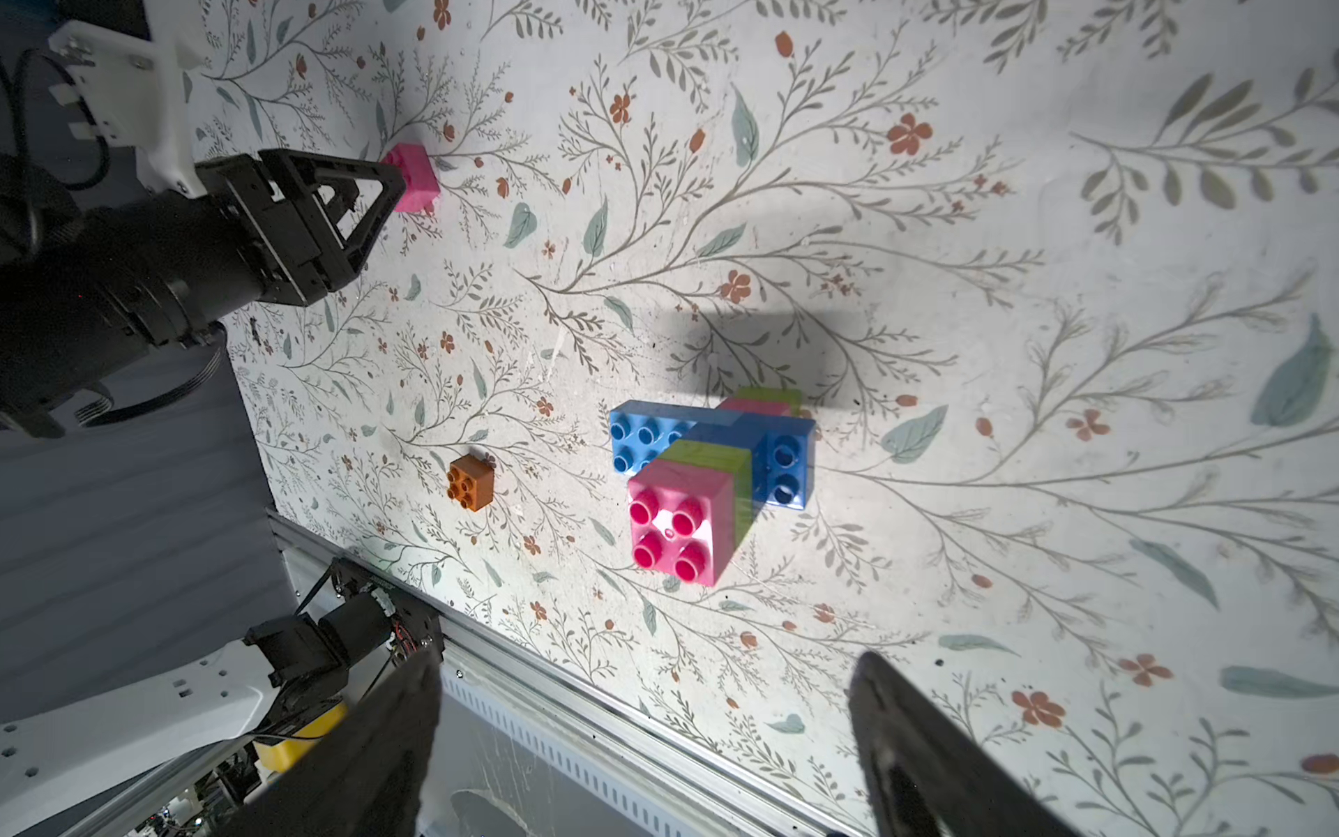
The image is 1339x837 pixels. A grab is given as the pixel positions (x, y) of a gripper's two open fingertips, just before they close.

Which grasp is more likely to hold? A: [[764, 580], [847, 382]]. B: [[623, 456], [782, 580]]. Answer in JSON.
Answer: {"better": "B", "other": "slips"}

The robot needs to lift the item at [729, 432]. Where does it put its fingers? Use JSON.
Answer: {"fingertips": [[619, 492], [803, 545]]}

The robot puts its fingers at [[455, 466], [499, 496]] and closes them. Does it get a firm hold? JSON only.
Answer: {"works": true}

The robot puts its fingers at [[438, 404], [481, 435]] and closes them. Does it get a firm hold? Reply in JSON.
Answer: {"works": false, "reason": "misses"}

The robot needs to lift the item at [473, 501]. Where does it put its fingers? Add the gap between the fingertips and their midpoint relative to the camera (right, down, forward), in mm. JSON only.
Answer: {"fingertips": [[481, 453], [486, 515]], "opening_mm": 56, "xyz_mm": [-139, 59, 392]}

